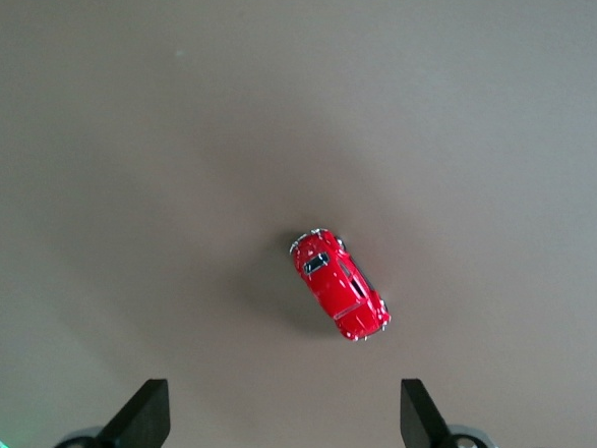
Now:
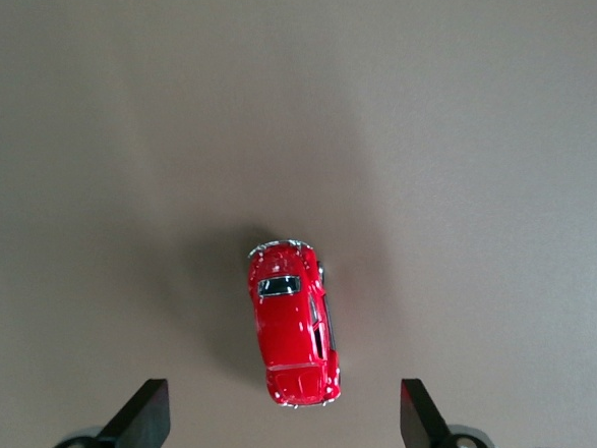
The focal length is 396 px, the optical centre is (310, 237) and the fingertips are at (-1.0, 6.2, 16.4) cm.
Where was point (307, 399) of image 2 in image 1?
[370, 330]
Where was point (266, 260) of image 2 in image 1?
[302, 250]
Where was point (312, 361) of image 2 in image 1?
[359, 302]
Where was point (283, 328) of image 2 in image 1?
[331, 289]
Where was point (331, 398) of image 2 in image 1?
[384, 322]
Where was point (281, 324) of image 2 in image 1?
[329, 287]
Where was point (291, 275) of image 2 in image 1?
[321, 252]
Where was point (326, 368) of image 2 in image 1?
[371, 302]
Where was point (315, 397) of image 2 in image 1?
[374, 326]
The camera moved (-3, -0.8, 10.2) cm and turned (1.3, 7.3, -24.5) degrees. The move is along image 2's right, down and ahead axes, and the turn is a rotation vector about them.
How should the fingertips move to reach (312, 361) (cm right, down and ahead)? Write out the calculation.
Match in image 1: (359, 302)
Lens distortion: small
Without the rotation = (359, 302) rotated by (-1.3, -7.3, 24.5) degrees = (277, 315)
Shift in y = 315 - 361 = -46 px
Pixels from centre = 315 - 237 = 78 px
Depth = (focal length * move down - pixels from centre * move ahead) / shift = (396 * (-0.8) - 78 * 10.2) / (-46) = (-316.8 - 795.6) / (-46) = -1112.4 / (-46) = 24.2 cm
Right of the camera = (x - centre x) * depth / focal length = (312 - 310) * 24.2 / 396 = 0.1 cm
Down from the camera = (y - centre y) * depth / focal length = (361 - 237) * 24.2 / 396 = 7.6 cm
From the fingertips = (right, down, depth) - fingertips = (0.1, 7.6, 24.2) - (-1.0, 6.2, 16.4) = (1.1, 1.4, 7.8) cm
Would closing now pinch that exact spot? no
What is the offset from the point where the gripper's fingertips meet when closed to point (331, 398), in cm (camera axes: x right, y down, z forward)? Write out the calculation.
Match in image 1: (384, 322)
Lens distortion: small
Without the rotation = (384, 322) rotated by (-1.3, -7.3, 24.5) degrees = (291, 343)
Shift in y = 343 - 398 = -55 px
Pixels from centre = 343 - 237 = 106 px
Depth = (focal length * move down - pixels from centre * move ahead) / shift = (396 * (-0.8) - 106 * 10.2) / (-55) = (-316.8 - 1081.2) / (-55) = -1398 / (-55) = 25.4 cm
Right of the camera = (x - centre x) * depth / focal length = (331 - 310) * 25.4 / 396 = 1.3 cm
Down from the camera = (y - centre y) * depth / focal length = (398 - 237) * 25.4 / 396 = 10.3 cm
From the fingertips = (right, down, depth) - fingertips = (1.3, 10.3, 25.4) - (-1.0, 6.2, 16.4) = (2.3, 4.1, 9.0) cm
Would closing now pinch that exact spot? no
